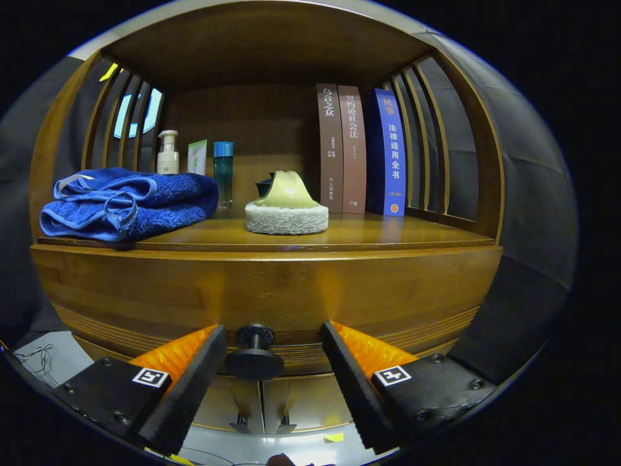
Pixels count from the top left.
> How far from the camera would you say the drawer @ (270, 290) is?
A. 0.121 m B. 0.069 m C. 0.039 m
A.
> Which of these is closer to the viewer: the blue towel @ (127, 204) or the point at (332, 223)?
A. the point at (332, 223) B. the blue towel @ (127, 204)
B.
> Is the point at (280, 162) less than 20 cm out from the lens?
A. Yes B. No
B.
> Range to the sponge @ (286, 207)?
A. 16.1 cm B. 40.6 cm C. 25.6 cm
A.
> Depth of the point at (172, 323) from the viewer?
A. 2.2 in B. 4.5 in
B.
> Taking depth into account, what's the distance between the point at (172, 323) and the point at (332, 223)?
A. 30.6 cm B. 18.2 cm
B.
